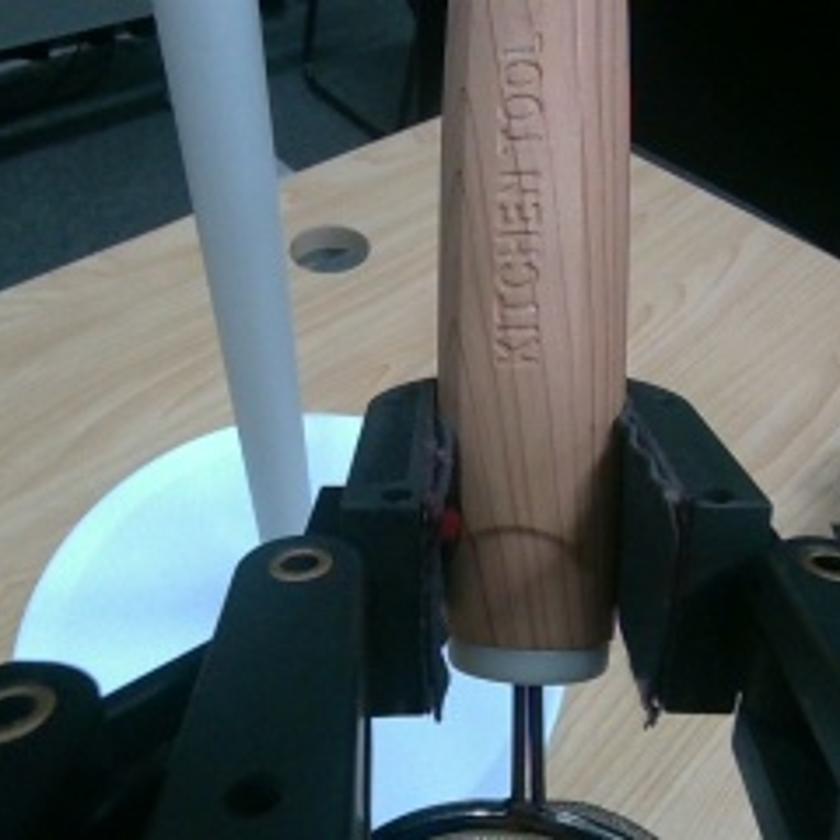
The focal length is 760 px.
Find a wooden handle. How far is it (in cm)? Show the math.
Position in the image: (537, 141)
Edges: (438, 338), (624, 342)
Size in pixels = sqrt((624 - 438)^2 + (342 - 338)^2) = 186 px
Actual size: about 2.4 cm
Distance from the camera = focal length * actual size / size in pixels = 760 * 2.4 / 186 = 9.8 cm
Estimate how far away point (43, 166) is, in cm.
154.9
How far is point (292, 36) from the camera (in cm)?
202.8
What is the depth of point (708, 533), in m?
0.076
